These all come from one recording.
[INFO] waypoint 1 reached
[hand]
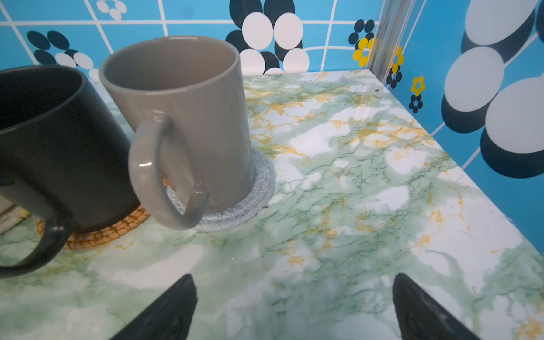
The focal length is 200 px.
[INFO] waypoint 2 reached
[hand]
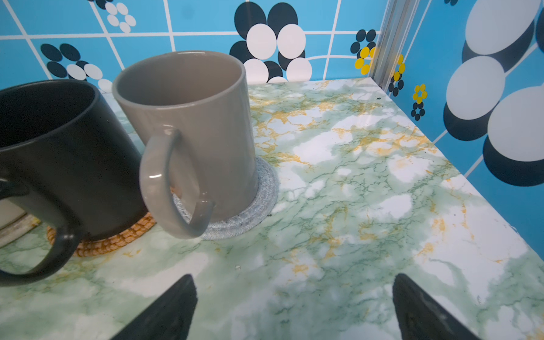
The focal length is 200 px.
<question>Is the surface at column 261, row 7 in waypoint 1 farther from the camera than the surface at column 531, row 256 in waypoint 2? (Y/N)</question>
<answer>Y</answer>
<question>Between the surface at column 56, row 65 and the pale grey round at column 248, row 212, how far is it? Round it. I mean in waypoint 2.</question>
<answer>about 43 cm</answer>
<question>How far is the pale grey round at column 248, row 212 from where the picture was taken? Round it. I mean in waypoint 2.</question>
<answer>about 20 cm</answer>
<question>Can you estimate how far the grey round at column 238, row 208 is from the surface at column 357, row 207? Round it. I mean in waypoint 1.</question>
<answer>about 12 cm</answer>
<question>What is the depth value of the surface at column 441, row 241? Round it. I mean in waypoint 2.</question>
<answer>about 18 cm</answer>
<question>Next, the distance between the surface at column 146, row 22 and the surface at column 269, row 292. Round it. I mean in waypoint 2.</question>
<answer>about 42 cm</answer>
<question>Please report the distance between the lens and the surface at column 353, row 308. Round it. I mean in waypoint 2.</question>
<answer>about 15 cm</answer>
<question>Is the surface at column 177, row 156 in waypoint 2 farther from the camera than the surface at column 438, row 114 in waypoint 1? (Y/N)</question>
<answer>N</answer>
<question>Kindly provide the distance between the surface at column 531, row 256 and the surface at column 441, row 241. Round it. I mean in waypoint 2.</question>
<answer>about 8 cm</answer>
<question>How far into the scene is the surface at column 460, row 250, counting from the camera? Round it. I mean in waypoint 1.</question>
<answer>about 17 cm</answer>
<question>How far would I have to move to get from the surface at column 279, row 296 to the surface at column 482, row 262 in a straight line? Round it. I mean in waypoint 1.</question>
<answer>about 18 cm</answer>
